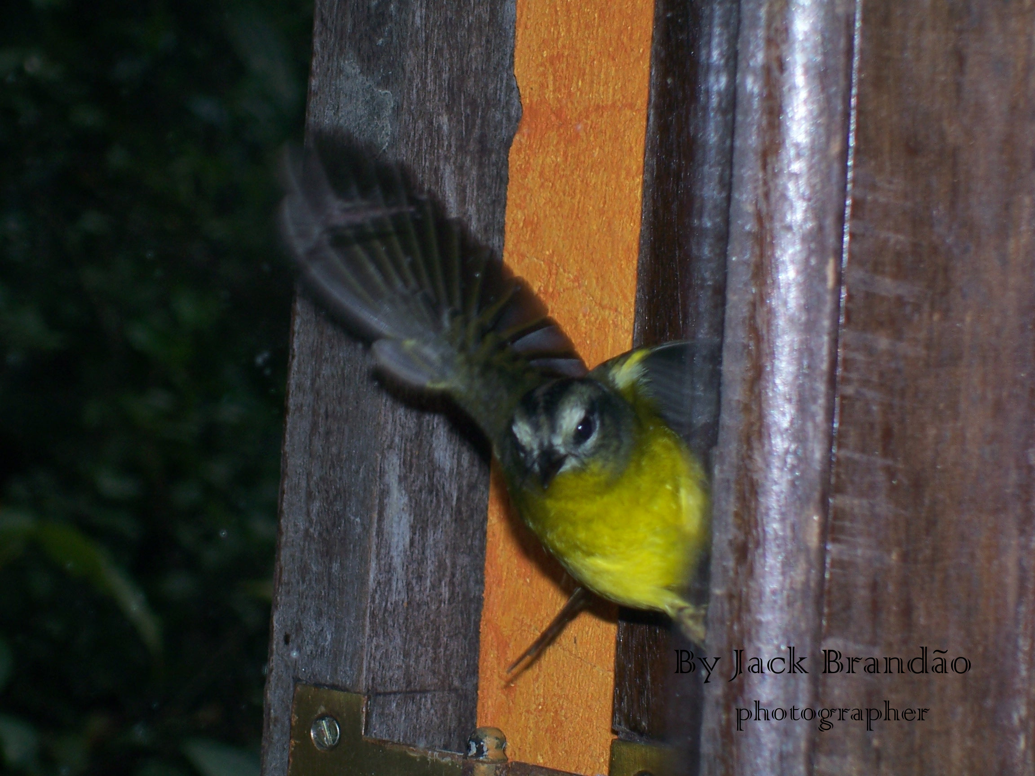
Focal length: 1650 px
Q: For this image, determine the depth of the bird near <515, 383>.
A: The range from the camera to the bird near <515, 383> is 29.5 centimeters.
